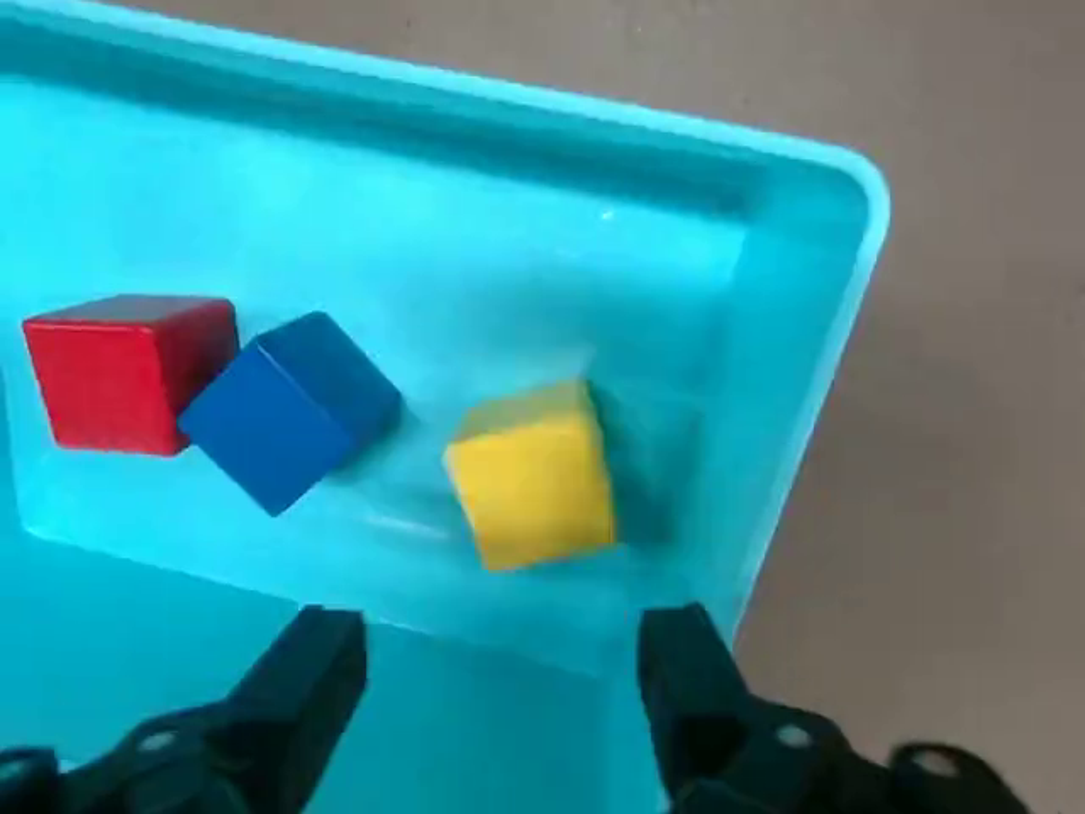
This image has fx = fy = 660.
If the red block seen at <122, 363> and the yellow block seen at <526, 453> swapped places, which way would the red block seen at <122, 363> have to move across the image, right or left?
right
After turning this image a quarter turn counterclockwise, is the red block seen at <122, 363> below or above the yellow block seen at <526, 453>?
below
